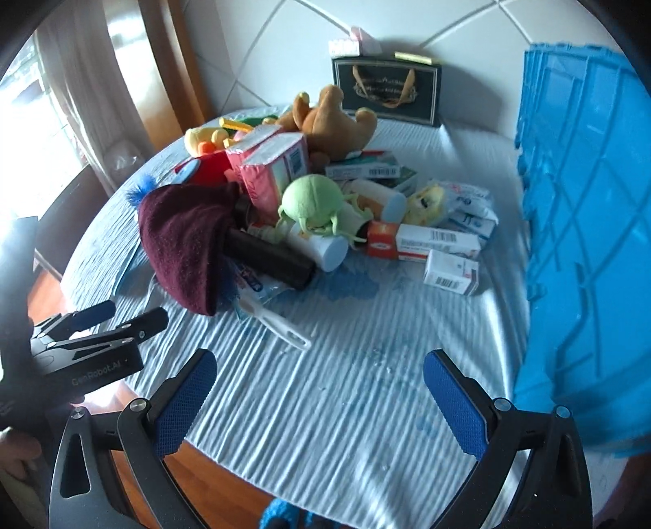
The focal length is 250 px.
A straight line from the spot at x=214, y=123 to the black cylinder located at x=269, y=254 would be seven hundred eighty-seven millimetres long.
Comparing the brown plush located at x=334, y=122 with the black gift bag located at x=387, y=92, the nearer to the camera is the brown plush.
The white tube located at x=326, y=248 and the black gift bag located at x=387, y=92 are five hundred eleven millimetres apart.
The distance from the spot at x=293, y=86 to the green plush located at x=311, y=204 is seven hundred seventeen millimetres.
Between the spot at x=378, y=384 and the green plush located at x=311, y=204, the greater distance from the camera belongs to the green plush located at x=311, y=204.
Straight-line distance, the spot at x=256, y=452 to the brown plush located at x=334, y=122: three hundred eighty-three millimetres.
Looking through the camera, the spot at x=256, y=452 is about one hundred eighty-nine millimetres away.
